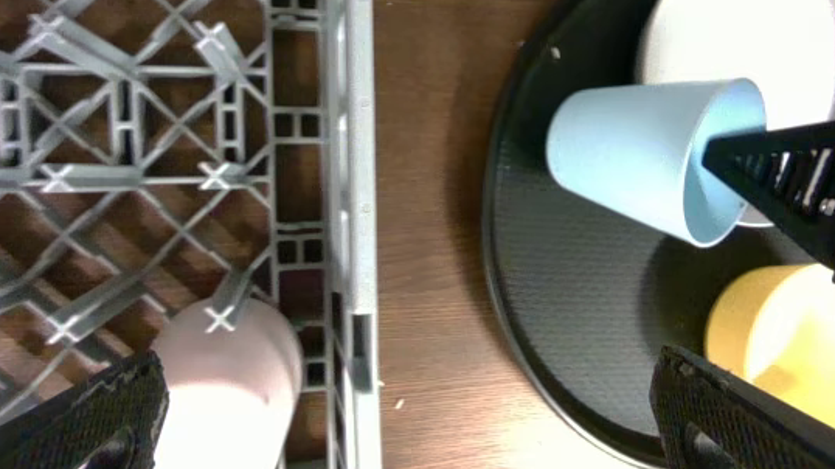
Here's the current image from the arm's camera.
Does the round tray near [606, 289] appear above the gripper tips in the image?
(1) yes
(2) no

(1)

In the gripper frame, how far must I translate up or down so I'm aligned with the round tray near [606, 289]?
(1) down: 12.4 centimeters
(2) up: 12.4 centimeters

(1)

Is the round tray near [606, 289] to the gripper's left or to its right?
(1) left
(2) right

(2)

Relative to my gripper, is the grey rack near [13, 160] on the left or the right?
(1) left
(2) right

(1)

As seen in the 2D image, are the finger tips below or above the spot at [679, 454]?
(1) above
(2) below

(1)

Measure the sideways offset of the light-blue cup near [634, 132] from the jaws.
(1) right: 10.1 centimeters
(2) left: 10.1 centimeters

(1)

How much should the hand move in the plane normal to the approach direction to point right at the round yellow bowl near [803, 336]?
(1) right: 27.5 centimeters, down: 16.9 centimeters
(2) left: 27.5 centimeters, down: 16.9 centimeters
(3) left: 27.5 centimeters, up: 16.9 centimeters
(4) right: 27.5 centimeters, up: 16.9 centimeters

(1)

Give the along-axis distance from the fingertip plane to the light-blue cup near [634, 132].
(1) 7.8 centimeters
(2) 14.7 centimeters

(2)

